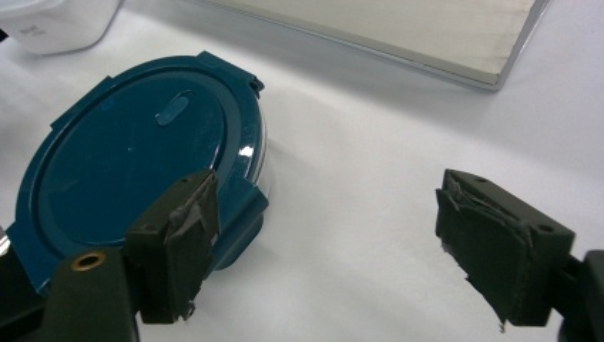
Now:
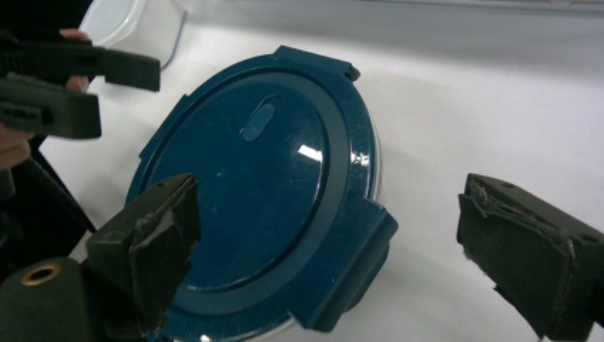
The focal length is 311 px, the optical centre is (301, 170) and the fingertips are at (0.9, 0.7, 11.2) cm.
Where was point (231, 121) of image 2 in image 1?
[148, 106]
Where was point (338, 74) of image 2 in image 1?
[244, 83]
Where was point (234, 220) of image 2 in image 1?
[137, 187]
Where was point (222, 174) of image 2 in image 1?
[133, 149]
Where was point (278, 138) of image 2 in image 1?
[187, 126]
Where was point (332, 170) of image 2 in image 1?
[225, 156]
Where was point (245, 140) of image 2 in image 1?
[159, 123]
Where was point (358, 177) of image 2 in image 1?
[242, 162]
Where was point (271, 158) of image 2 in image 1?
[177, 141]
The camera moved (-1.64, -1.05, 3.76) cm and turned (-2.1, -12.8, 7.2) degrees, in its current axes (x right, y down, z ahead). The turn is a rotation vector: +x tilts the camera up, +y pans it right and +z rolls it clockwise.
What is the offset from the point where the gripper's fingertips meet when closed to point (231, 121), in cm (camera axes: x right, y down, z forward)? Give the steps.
Match in image 1: (148, 106)
Lens distortion: small
Without the rotation = (148, 106) rotated by (2.1, 12.8, -7.2) degrees = (219, 114)
Shift in x = 219 - 231 = -12 px
Pixels from centre = 219 - 301 = -82 px
Depth = (focal length * move right - pixels from centre * move ahead) / shift = (311 * (-1.64) - (-82) * 3.76) / (-12) = (-510.04 - (-308.32)) / (-12) = -201.72 / (-12) = 16.8 cm
Right of the camera = (x - centre x) * depth / focal length = (231 - 301) * 16.8 / 311 = -3.8 cm
Down from the camera = (y - centre y) * depth / focal length = (121 - 170) * 16.8 / 311 = -2.6 cm
From the fingertips = (right, down, depth) - fingertips = (-3.8, -2.6, 16.8) - (0.9, 0.7, 11.2) = (-4.7, -3.3, 5.6) cm
Between the fingers? no
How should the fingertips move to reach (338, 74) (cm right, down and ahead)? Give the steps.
Match in image 1: (244, 83)
Lens distortion: small
Without the rotation = (244, 83) rotated by (2.1, 12.8, -7.2) degrees = (303, 76)
Shift in x = 303 - 338 = -35 px
Pixels from centre = 303 - 301 = 2 px
Depth = (focal length * move right - pixels from centre * move ahead) / shift = (311 * (-1.64) - 2 * 3.76) / (-35) = (-510.04 - 7.52) / (-35) = -517.56 / (-35) = 14.8 cm
Right of the camera = (x - centre x) * depth / focal length = (338 - 301) * 14.8 / 311 = 1.8 cm
Down from the camera = (y - centre y) * depth / focal length = (74 - 170) * 14.8 / 311 = -4.6 cm
From the fingertips = (right, down, depth) - fingertips = (1.8, -4.6, 14.8) - (0.9, 0.7, 11.2) = (0.9, -5.3, 3.6) cm
Between the fingers? no
